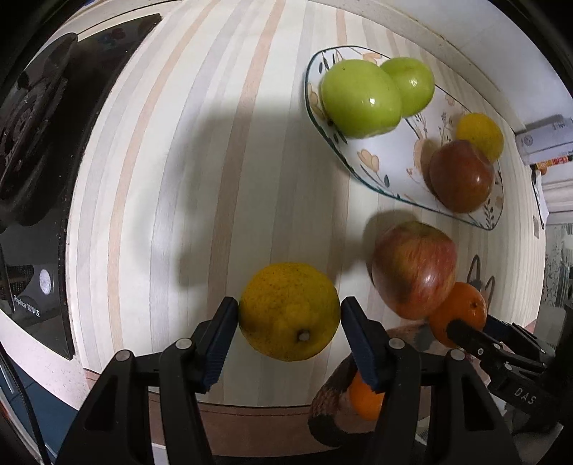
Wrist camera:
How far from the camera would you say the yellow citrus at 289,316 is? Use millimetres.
About 93 mm
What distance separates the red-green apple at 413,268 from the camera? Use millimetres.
About 106 mm
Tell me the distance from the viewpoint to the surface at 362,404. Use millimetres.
About 125 mm
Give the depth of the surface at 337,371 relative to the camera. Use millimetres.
About 158 mm
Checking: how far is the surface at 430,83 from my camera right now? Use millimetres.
About 112 mm
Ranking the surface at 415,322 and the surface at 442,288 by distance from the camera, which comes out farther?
The surface at 415,322
